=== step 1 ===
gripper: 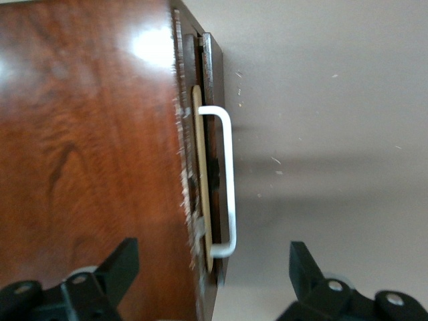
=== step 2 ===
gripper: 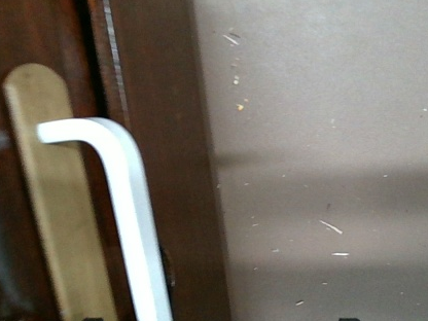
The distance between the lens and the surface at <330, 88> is ten inches.
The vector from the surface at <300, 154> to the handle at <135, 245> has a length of six inches.
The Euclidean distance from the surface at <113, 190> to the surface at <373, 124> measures seven inches.
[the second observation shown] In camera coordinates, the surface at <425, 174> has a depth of ten inches.
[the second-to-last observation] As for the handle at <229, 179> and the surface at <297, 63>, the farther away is the surface at <297, 63>.
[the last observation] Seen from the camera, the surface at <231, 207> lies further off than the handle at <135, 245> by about six inches.
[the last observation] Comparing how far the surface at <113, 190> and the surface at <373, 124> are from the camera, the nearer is the surface at <113, 190>.
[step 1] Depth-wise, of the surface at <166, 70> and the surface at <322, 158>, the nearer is the surface at <166, 70>.
